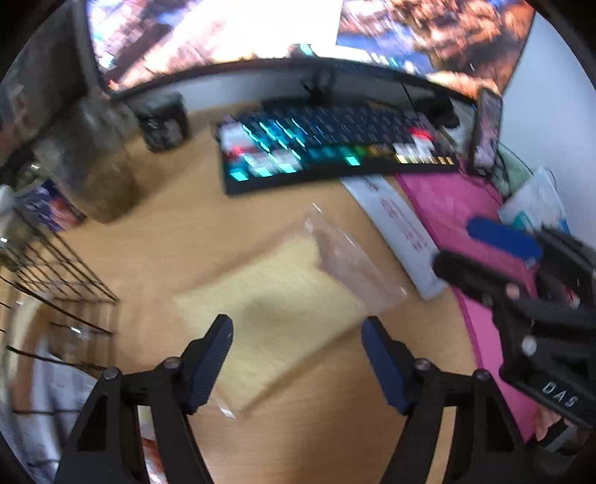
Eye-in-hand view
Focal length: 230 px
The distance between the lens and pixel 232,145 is 209 mm.
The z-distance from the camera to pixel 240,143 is 210 mm.
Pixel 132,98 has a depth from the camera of 145 mm.
